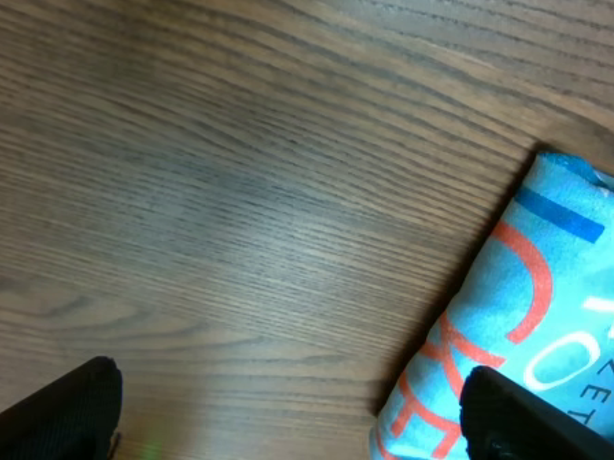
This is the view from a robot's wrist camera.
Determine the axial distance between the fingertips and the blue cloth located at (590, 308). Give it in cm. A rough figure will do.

8 cm forward.

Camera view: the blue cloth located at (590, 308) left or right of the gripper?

Right for the blue cloth located at (590, 308).

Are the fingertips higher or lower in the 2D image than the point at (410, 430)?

In the 2D image, the fingertips appear higher than the point at (410, 430).

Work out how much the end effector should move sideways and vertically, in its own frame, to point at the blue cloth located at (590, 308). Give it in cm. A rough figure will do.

Shift 13 cm right and 4 cm down.

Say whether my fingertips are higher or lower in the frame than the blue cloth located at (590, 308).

In the frame, the fingertips appear lower than the blue cloth located at (590, 308).

